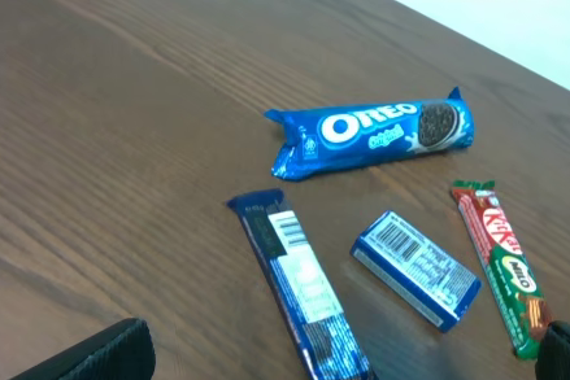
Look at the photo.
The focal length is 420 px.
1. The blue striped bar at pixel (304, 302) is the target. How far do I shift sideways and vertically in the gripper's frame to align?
20 mm to the left; 77 mm down
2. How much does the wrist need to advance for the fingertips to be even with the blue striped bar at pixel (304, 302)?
104 mm
